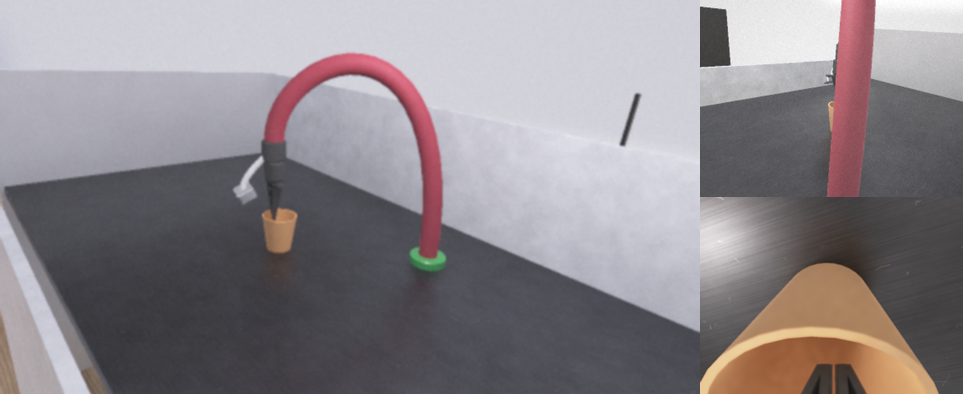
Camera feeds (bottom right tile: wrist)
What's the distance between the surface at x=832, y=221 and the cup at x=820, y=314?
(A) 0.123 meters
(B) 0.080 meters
B

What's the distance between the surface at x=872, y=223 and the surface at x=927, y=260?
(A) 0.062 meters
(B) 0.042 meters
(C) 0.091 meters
B

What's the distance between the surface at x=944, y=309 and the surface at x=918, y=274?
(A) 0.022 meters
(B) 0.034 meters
B

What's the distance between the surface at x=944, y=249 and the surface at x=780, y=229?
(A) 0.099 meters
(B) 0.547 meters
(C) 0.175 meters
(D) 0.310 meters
A

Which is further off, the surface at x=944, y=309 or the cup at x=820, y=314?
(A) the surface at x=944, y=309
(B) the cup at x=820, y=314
A

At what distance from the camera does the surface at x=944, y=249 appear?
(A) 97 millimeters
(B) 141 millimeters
B

